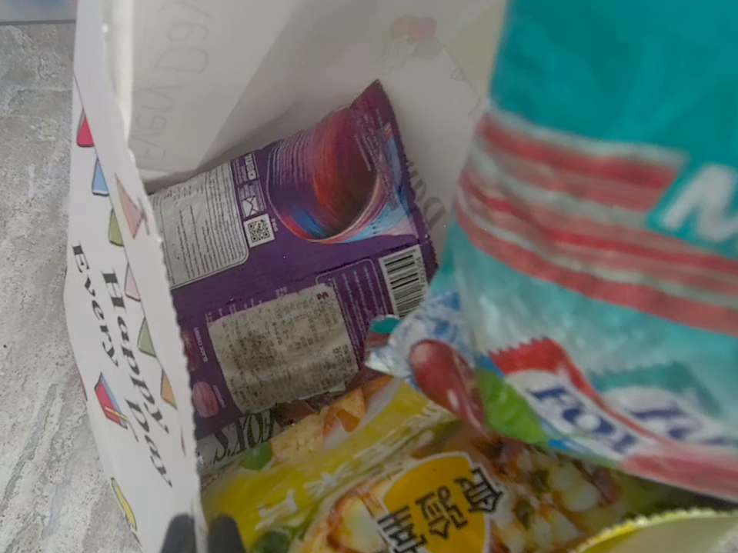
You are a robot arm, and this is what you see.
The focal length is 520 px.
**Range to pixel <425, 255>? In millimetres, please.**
The camera is 234 millimetres from pixel <425, 255>.

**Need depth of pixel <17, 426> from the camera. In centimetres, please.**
Looks like 27.6 centimetres.

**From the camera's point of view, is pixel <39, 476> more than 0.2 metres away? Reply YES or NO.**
YES.

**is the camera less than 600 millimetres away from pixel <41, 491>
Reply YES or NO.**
YES.

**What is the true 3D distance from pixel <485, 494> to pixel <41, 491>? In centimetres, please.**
I get 26.9 centimetres.

